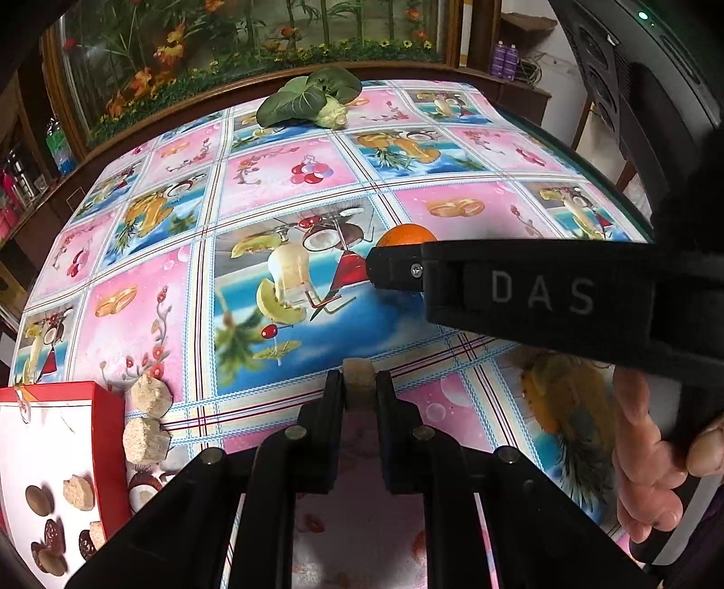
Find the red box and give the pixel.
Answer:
[109,453]

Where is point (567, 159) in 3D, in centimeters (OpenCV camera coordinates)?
(32.2, -22.8, 29.7)

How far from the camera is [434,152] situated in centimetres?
26.2

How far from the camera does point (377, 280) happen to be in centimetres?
12.3

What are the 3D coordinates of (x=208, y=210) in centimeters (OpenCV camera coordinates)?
(-13.4, -8.6, 21.2)

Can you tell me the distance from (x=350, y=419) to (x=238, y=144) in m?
0.355

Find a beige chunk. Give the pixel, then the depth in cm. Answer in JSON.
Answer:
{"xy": [359, 383], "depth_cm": 11.2}

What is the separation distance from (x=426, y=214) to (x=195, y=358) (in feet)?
0.602

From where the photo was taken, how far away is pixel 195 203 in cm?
22.2

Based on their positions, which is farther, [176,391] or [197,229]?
[197,229]

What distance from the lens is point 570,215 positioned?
0.687ft

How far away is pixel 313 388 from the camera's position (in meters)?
0.128

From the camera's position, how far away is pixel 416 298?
6.15 inches

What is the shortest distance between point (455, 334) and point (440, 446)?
8.1cm

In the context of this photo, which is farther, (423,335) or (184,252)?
(184,252)

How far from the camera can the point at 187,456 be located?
10.6cm

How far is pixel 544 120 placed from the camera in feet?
3.463

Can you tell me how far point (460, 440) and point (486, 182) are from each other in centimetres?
22.6
